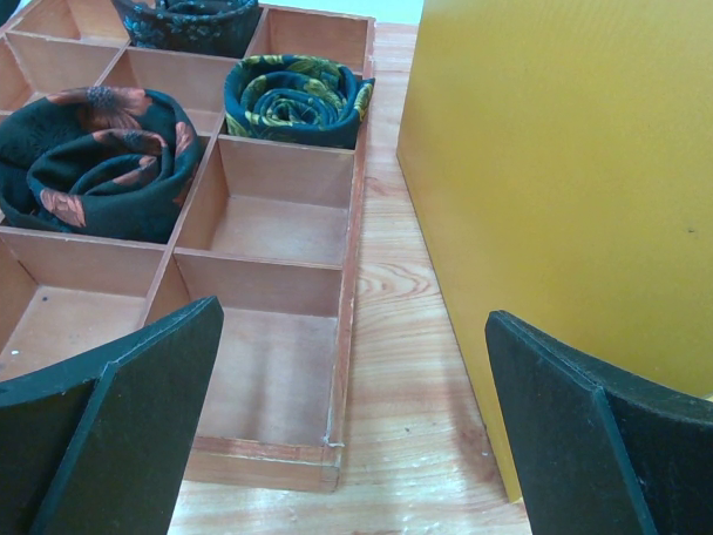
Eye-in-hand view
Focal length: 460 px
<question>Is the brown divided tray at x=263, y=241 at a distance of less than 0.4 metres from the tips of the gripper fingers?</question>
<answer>Yes.</answer>
